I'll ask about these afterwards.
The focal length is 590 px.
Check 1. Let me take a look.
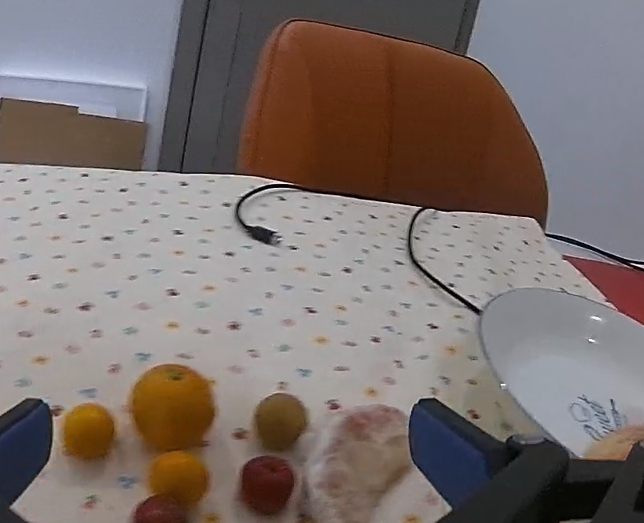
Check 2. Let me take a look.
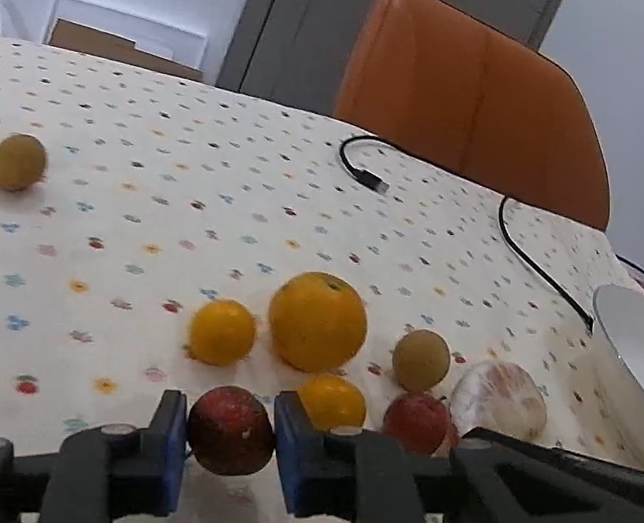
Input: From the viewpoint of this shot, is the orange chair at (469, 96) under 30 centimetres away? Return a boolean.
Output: false
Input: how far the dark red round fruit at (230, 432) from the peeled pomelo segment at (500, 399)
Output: 14.6 centimetres
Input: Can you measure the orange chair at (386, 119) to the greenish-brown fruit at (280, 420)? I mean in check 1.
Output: 54.5 centimetres
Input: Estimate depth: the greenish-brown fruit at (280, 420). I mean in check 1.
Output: 26.1 centimetres
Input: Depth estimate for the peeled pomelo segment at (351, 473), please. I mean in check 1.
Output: 24.5 centimetres
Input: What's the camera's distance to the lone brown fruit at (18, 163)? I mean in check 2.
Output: 23.1 centimetres
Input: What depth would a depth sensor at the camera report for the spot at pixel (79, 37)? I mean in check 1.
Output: 147.4 centimetres
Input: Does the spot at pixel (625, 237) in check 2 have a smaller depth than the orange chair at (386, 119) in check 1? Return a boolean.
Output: false
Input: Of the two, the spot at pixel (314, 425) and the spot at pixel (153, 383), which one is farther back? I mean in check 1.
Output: the spot at pixel (314, 425)
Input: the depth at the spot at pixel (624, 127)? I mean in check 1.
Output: 114.2 centimetres
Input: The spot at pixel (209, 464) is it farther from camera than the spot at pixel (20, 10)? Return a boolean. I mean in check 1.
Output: false
